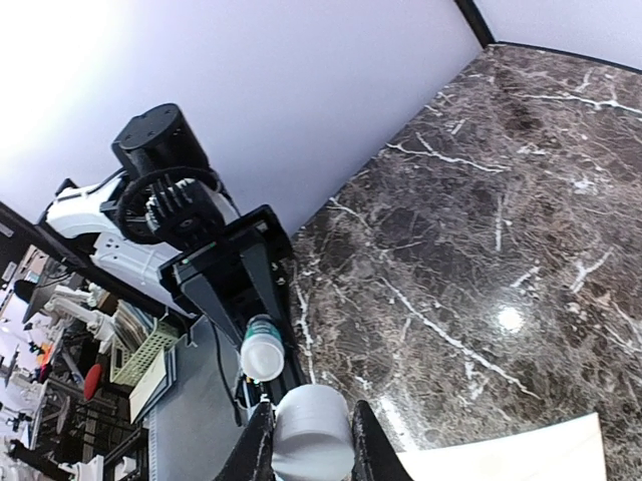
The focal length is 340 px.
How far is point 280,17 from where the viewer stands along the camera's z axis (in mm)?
536

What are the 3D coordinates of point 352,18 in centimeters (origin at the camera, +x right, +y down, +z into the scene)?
(7.9, -43.1, 56.8)

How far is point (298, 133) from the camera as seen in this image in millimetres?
658

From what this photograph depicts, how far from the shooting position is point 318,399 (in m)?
0.09

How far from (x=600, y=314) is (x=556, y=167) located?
0.21 meters

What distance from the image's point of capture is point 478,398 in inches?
11.91

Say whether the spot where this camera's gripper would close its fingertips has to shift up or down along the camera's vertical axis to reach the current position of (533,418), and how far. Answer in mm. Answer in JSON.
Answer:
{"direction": "down", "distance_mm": 117}

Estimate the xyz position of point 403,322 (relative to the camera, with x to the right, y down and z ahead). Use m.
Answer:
(0.119, 0.104, 0.425)

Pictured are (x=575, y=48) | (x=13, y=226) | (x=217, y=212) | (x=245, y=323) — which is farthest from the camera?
(x=13, y=226)

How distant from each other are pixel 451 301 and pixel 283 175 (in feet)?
1.41

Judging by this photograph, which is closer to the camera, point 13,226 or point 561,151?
point 561,151

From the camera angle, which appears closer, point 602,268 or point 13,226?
point 602,268

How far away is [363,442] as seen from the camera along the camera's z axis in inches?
2.77

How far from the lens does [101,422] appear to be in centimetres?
233.8

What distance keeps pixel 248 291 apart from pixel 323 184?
19.51 inches

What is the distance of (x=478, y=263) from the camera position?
0.39 metres

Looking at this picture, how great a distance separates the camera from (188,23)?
1.630 feet

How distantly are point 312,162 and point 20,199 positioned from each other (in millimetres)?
638

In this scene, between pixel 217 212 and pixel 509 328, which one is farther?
pixel 509 328

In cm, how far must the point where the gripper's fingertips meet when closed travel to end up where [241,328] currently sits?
14.1

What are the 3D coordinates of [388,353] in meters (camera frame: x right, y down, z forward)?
(0.098, 0.142, 0.413)

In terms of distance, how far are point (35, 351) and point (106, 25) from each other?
351.2 cm

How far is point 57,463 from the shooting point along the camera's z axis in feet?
2.09

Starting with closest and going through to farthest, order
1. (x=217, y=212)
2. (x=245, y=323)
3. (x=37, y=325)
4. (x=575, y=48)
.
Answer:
(x=217, y=212)
(x=245, y=323)
(x=575, y=48)
(x=37, y=325)

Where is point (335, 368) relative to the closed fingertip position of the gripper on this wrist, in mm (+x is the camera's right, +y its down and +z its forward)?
(33, 125, 362)

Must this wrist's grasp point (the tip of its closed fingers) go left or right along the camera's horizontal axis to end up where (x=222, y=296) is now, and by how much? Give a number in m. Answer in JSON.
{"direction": "left", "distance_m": 0.063}

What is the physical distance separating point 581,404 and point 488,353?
0.391 ft
